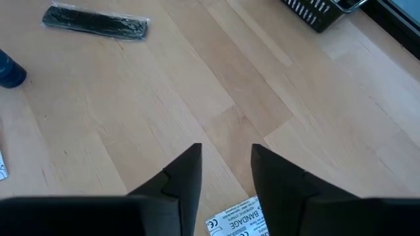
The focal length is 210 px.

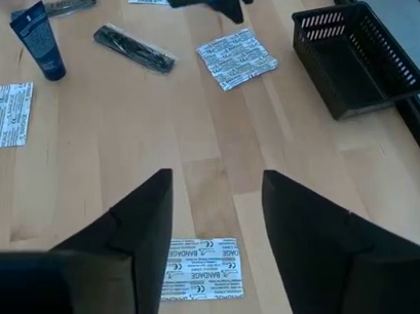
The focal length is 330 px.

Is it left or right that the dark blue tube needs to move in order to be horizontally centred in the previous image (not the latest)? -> right
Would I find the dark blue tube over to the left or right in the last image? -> left
